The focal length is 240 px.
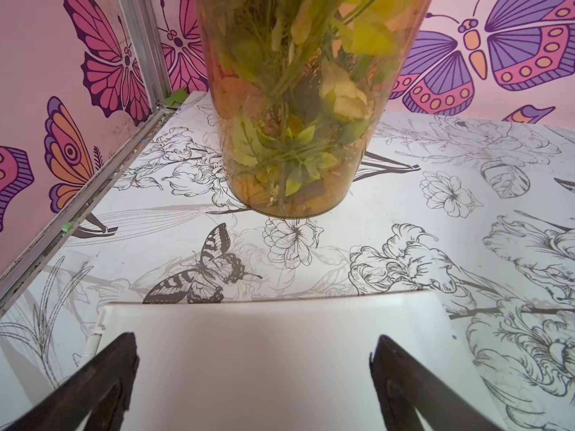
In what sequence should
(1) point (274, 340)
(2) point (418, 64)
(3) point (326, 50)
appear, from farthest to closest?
1. (2) point (418, 64)
2. (1) point (274, 340)
3. (3) point (326, 50)

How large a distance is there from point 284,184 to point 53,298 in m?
0.203

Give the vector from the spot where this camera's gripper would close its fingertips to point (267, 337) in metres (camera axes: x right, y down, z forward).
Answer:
(-0.002, 0.031, 0.074)

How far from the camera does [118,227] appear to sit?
0.696 ft

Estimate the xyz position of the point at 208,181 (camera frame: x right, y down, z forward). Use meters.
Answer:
(-0.089, -0.035, 0.260)

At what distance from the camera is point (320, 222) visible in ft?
0.786

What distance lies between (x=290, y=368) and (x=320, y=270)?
0.239 ft

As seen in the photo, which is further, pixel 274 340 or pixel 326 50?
pixel 274 340

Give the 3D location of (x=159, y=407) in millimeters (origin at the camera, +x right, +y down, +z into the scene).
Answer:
(-77, 108, 138)

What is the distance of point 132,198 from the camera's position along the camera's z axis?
0.772 ft

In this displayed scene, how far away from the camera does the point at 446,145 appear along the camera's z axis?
0.335 m

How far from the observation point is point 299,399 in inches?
5.95

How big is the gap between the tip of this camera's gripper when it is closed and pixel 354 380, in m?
0.098

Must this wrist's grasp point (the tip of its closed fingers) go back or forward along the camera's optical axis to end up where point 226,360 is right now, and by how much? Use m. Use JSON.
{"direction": "forward", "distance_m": 0.063}

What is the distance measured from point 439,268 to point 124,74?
0.467m

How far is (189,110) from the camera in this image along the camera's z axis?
354mm

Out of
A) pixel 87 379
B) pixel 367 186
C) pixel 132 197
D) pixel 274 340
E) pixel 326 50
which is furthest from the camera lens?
pixel 367 186

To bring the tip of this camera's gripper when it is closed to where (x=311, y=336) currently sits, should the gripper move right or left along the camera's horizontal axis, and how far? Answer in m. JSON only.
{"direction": "right", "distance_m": 0.029}

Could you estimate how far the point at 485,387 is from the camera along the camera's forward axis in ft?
0.553

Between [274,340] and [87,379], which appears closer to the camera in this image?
[87,379]

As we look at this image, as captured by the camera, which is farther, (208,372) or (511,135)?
(511,135)

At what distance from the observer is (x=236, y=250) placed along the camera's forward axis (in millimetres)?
210

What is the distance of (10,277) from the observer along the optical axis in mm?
192

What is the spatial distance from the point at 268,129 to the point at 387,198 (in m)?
0.153

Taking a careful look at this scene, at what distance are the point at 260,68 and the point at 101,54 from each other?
1.012 ft

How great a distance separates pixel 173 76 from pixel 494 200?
19.27 inches

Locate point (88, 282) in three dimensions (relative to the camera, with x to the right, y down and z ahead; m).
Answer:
(-0.162, 0.051, 0.177)
